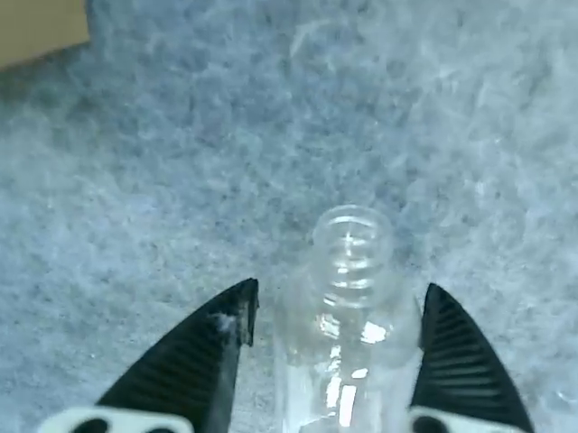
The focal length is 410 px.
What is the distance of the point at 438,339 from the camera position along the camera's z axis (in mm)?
98

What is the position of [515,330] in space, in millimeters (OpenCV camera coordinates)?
(71, 37, 135)

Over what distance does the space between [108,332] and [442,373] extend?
0.418 feet

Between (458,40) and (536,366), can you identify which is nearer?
(458,40)

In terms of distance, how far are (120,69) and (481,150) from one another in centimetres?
9.5

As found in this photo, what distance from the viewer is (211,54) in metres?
0.100

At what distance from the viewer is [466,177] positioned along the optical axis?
0.358 ft

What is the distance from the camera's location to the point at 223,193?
12.0 cm

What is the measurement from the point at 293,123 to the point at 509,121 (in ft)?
0.176

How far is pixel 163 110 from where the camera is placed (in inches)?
4.29

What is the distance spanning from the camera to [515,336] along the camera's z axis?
0.136 m

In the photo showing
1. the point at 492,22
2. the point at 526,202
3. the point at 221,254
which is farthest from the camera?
the point at 221,254

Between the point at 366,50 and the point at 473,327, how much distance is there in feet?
0.237

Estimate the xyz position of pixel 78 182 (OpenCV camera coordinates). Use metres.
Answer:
(-0.067, -0.010, 0.124)

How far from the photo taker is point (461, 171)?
10.9 cm

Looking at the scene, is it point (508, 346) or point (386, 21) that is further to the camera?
point (508, 346)

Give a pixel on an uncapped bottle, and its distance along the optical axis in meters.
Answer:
[352, 238], 0.120 meters

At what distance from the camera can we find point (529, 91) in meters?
0.097
